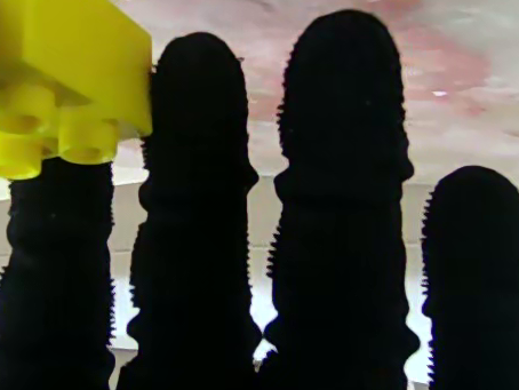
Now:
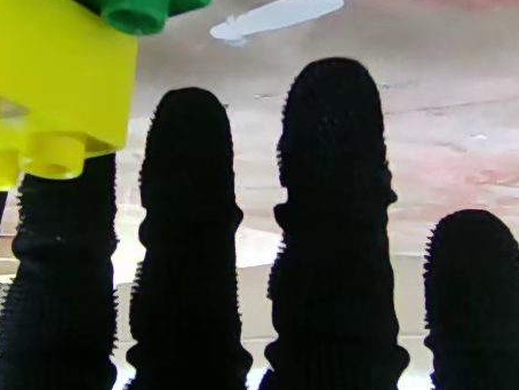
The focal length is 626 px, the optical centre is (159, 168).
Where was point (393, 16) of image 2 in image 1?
out of view
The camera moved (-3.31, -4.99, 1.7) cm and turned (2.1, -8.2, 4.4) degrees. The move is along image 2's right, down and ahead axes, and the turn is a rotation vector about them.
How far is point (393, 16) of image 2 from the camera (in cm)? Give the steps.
In image 1: out of view, so can't triangulate
Estimated depth: about 13.4 cm
